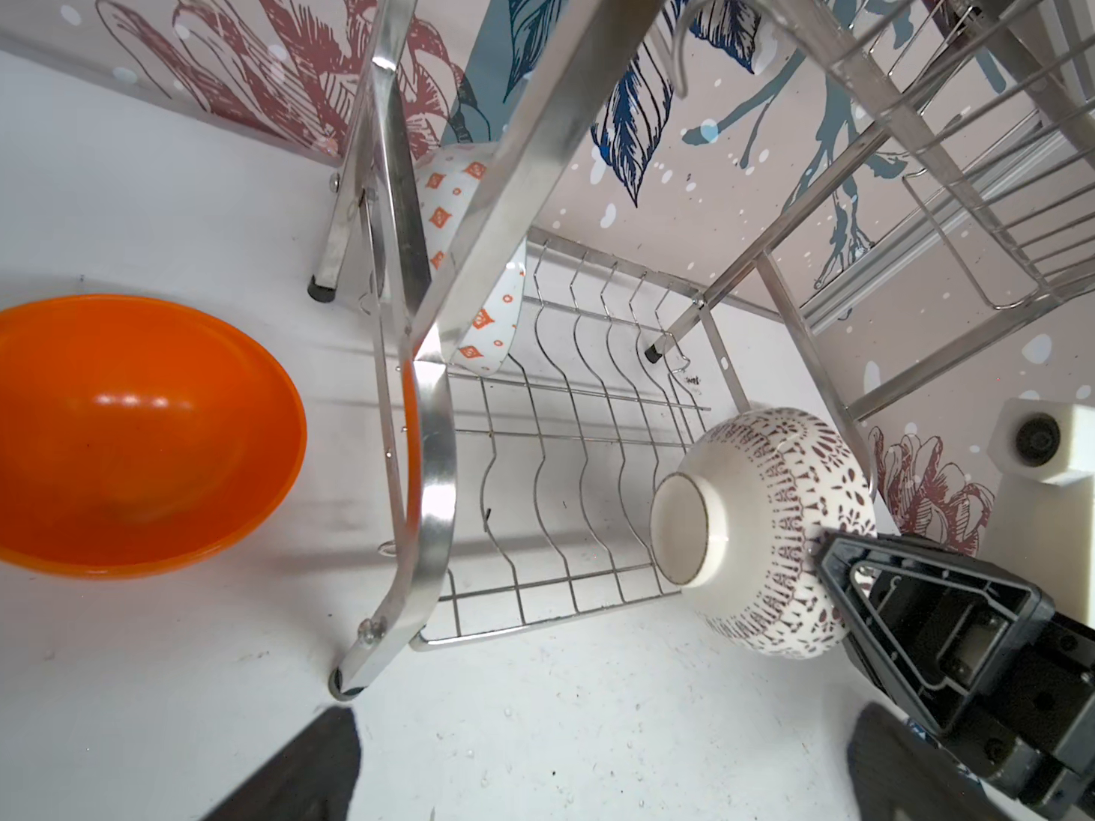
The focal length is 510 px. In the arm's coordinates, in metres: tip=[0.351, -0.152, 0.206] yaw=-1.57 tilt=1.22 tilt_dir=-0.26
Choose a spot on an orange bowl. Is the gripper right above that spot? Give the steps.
Orange bowl: pixel (96, 437)
Spot straight below the gripper: (340, 815)
Error right in the image: about -0.138 m
Error up in the image: about 0.116 m
Image right, in the arm's axes = (cos(yaw), sin(yaw)) = (cos(-1.57), sin(-1.57)) = (0.001, -1.000)
Image up, in the arm's axes = (-sin(yaw), cos(yaw)) = (1.000, 0.001)
Move = error right * image right + error up * image up = -0.138 * (0.001, -1.000) + 0.116 * (1.000, 0.001) = (0.116, 0.138) m
New position = tip + move = (0.351, -0.152) + (0.116, 0.138) = (0.467, -0.014) m
Distance to move = sqrt(0.116^2 + 0.138^2) = 0.180 m
Lined up (within 0.02 m)? 0.180 >= 0.02, so no
